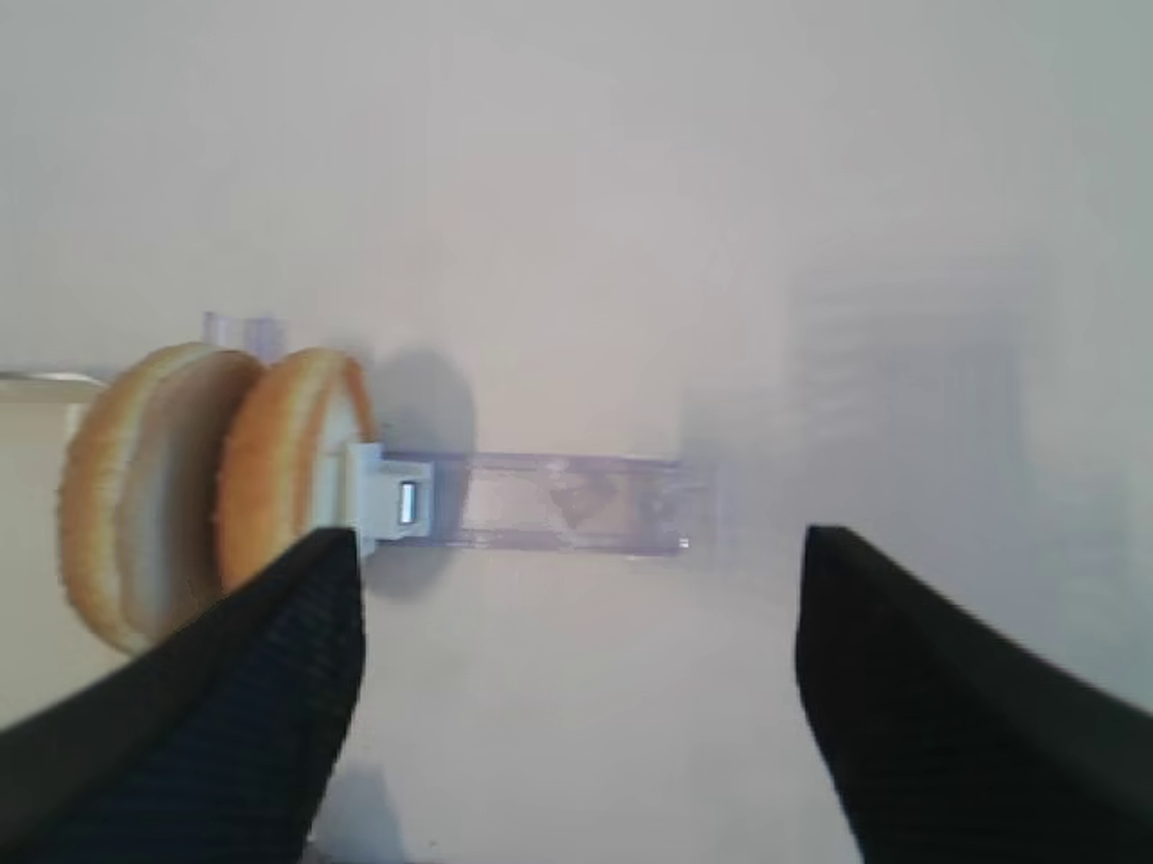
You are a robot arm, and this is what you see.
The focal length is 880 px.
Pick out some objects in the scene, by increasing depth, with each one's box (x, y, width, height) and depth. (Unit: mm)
bread bun: [58, 344, 203, 309], 221 mm
bread bun: [216, 349, 157, 241], 225 mm
white plastic clip: [344, 443, 90, 115], 280 mm
beige box: [0, 373, 124, 354], 333 mm

